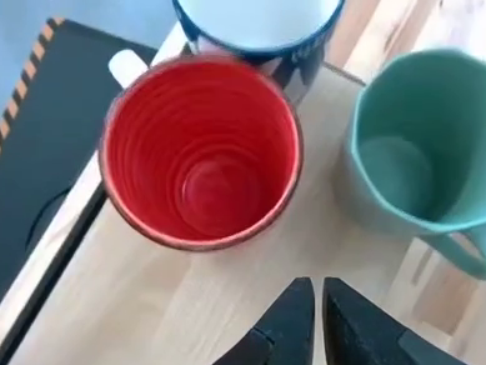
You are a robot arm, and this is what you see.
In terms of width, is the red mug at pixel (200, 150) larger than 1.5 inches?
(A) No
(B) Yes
B
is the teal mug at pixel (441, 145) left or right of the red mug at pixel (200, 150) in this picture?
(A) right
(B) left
A
